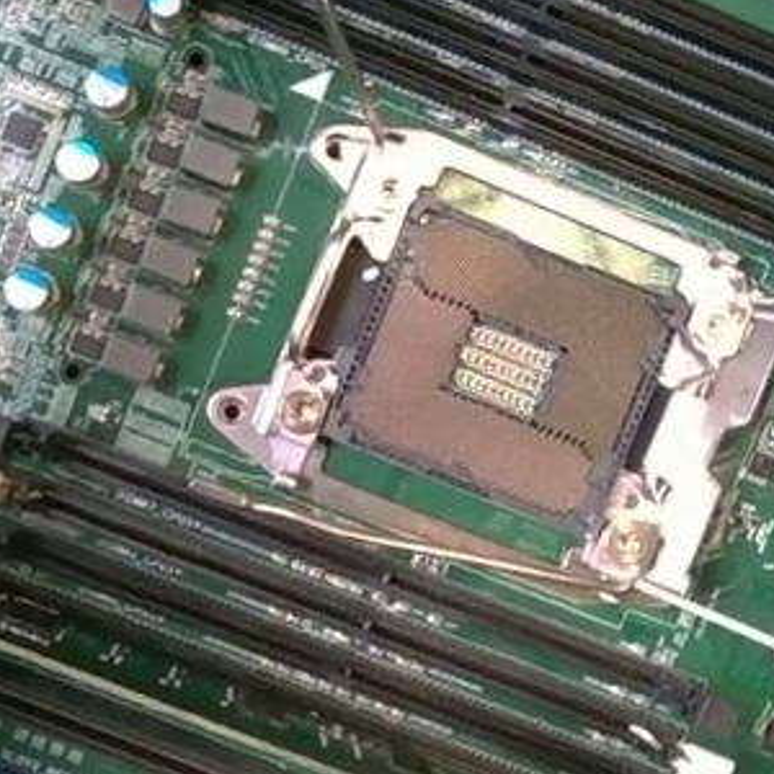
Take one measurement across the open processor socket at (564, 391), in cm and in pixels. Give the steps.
Actual size ≈ 8.7 cm
Endpoints: (307, 289), (717, 452)
Apparent size = √((717 − 307)² + (452 − 289)²) = 441 px
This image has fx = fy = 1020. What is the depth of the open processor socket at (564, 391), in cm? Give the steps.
Depth = focal length × actual size / apparent size = 1020 × 8.7 / 441 = 20.1 cm
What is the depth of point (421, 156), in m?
0.203
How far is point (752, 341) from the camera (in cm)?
19.9
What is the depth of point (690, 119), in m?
0.201
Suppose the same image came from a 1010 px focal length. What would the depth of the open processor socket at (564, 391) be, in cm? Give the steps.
Depth = focal length × actual size / apparent size = 1010 × 8.7 / 441 = 19.9 cm
